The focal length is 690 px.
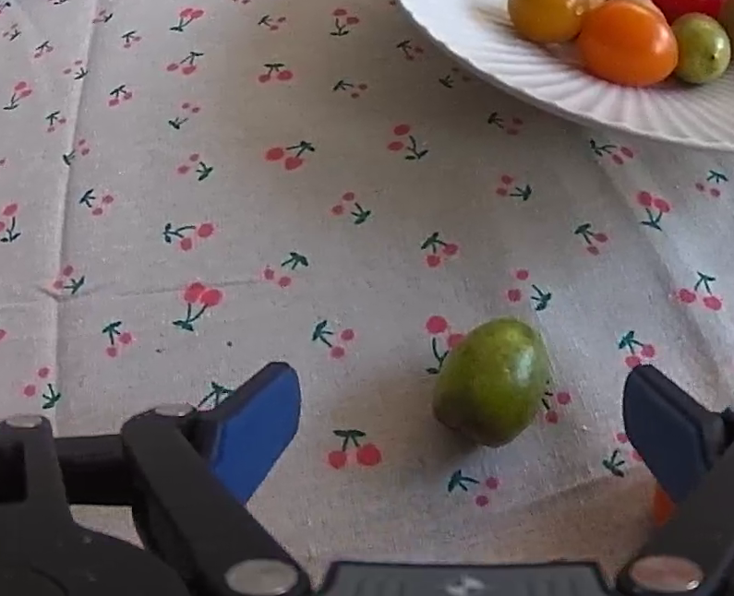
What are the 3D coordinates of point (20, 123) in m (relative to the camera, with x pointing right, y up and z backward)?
(-0.154, 0.071, -0.267)

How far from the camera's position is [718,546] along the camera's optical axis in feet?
0.20

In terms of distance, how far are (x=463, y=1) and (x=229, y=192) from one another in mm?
116

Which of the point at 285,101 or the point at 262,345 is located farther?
the point at 285,101

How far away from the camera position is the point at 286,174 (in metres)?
0.24

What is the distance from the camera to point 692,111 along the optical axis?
0.728 ft

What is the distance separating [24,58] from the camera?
0.29m

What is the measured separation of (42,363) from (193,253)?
6.3 cm

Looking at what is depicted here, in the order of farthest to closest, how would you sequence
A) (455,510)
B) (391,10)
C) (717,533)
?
(391,10)
(455,510)
(717,533)

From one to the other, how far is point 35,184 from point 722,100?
0.27m

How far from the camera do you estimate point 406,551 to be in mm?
167

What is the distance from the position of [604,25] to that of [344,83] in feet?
0.34

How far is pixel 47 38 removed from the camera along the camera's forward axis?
30.0cm

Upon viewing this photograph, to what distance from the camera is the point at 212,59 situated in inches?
10.97

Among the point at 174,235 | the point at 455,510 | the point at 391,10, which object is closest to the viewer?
the point at 455,510

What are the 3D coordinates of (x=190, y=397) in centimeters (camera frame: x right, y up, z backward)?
(-5.2, -3.0, -19.6)

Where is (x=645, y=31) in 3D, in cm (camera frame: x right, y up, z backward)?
(10.0, 9.6, -22.1)

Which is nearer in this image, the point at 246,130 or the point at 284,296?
the point at 284,296

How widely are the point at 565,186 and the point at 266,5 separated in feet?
0.55

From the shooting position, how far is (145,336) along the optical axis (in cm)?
20.8

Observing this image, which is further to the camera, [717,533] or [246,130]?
[246,130]

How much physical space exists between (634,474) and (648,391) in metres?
0.05

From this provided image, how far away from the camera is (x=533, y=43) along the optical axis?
0.798 feet
